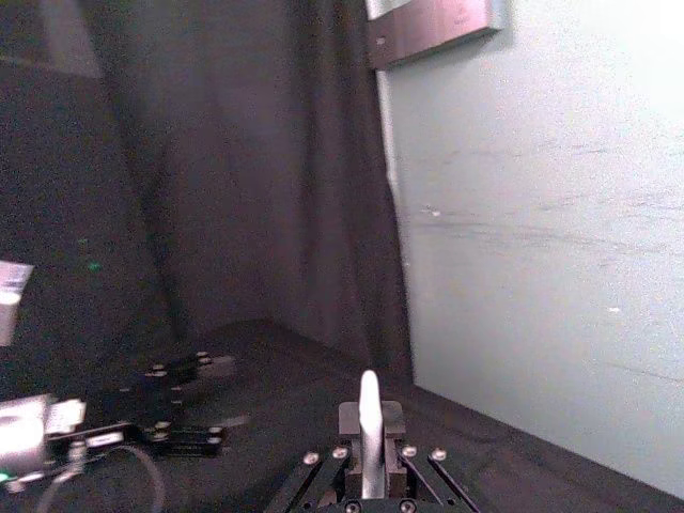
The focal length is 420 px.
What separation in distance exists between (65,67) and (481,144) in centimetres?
69.1

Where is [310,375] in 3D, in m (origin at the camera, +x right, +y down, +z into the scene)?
(-0.046, 0.176, 0.624)

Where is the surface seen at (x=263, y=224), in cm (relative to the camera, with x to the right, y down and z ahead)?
(-16.1, -6.6, 86.8)

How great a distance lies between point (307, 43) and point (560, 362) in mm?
756

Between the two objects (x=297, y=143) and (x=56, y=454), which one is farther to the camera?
(x=297, y=143)

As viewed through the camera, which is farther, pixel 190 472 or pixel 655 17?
pixel 655 17

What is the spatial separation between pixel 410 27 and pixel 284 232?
0.455 meters

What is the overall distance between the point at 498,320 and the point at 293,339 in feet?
1.269

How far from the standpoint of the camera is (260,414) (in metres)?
0.542

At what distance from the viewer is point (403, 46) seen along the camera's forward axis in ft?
2.516

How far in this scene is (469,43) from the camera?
70.8 cm

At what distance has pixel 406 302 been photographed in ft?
3.082

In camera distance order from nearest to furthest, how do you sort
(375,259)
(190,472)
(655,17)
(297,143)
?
1. (190,472)
2. (655,17)
3. (297,143)
4. (375,259)

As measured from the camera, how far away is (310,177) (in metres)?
0.878

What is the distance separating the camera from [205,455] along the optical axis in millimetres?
345

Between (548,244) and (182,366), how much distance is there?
0.583 metres

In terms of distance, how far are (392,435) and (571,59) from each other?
654 mm

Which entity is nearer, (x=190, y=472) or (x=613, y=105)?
(x=190, y=472)

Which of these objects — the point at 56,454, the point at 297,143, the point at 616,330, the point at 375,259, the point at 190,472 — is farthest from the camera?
the point at 375,259

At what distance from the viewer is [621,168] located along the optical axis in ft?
1.923

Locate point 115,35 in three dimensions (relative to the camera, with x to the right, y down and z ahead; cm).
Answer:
(-37.0, -36.3, 68.3)

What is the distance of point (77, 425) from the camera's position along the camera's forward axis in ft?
1.103

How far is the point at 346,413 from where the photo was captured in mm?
149
